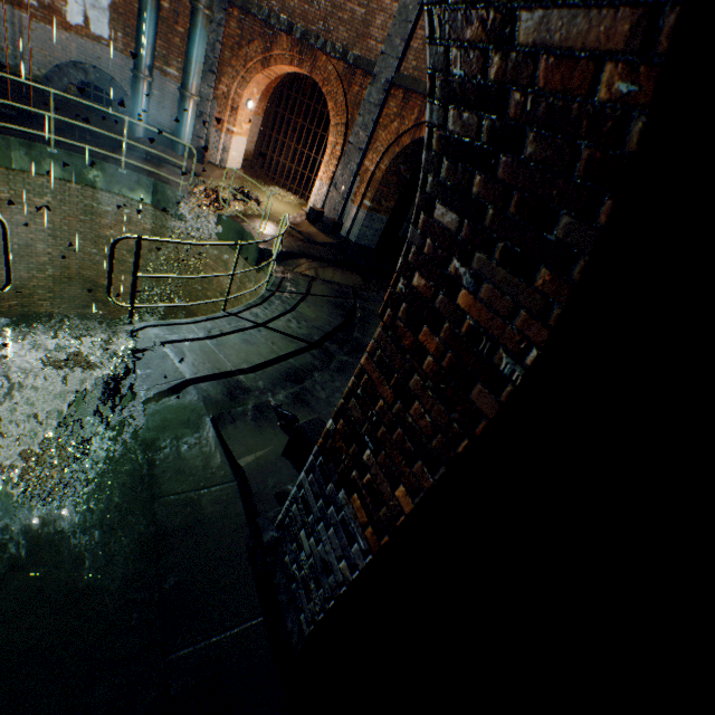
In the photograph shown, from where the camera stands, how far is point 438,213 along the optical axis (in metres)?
1.47

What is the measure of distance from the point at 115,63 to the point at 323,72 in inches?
242

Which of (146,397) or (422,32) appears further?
(422,32)

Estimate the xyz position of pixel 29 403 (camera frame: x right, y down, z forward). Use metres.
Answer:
(-3.32, 0.47, 3.62)

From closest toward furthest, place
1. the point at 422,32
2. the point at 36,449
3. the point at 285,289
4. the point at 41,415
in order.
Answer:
1. the point at 36,449
2. the point at 41,415
3. the point at 285,289
4. the point at 422,32

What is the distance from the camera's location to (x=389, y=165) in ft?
34.4

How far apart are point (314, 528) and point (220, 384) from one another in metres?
2.70

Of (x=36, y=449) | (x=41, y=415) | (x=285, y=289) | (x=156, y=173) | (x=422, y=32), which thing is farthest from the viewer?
(x=156, y=173)

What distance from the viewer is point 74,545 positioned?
281 cm

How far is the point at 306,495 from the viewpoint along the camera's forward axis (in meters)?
2.60

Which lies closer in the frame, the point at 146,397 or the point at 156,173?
the point at 146,397

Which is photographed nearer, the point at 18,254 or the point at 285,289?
the point at 285,289

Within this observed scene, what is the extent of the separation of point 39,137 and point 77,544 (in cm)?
1062

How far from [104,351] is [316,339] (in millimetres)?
10335

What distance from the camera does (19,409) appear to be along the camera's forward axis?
3506mm

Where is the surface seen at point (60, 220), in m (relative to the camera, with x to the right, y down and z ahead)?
(-8.16, -3.77, 9.84)

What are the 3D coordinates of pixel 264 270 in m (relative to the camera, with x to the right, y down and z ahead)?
(-2.49, -2.31, 9.53)

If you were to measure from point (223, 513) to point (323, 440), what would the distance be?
1597mm

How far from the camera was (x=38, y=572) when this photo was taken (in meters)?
2.60

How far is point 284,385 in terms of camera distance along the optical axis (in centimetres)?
509

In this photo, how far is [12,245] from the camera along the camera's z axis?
376 inches

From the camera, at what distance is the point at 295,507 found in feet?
8.95

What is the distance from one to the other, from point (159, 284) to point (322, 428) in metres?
10.5
